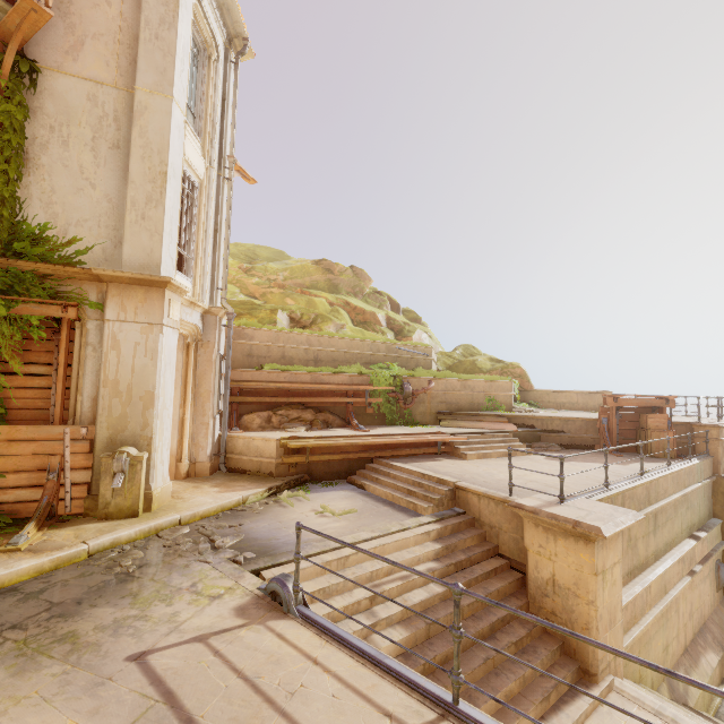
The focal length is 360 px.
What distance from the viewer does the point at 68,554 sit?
204 inches

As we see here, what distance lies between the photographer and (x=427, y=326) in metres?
31.0

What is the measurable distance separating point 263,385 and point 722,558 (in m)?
16.5

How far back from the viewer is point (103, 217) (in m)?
7.14

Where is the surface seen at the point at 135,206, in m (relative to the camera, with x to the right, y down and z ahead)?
(-4.52, -3.10, 7.21)

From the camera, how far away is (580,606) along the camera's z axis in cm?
575

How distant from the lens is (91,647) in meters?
3.62

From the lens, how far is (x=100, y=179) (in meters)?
7.16

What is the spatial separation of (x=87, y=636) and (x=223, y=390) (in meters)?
6.61

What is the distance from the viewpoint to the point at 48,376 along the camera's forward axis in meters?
6.84

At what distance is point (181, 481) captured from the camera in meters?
9.07

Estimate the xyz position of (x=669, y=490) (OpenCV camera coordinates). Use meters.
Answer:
(8.40, 3.51, 9.90)

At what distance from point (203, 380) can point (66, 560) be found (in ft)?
16.8

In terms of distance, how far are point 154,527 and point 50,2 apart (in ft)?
29.4

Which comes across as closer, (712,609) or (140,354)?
(140,354)

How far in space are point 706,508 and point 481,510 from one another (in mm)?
10088

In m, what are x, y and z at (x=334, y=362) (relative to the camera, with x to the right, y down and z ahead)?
(-1.13, 0.02, 14.81)

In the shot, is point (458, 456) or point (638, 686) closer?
point (638, 686)

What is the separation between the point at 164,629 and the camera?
3.92 m

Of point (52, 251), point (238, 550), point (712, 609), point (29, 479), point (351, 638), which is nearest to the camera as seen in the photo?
point (351, 638)

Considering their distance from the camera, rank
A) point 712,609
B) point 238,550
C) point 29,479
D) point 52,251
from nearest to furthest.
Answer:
point 238,550
point 29,479
point 52,251
point 712,609

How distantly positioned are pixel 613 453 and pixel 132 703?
14785mm

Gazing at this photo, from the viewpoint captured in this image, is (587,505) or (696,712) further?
(696,712)
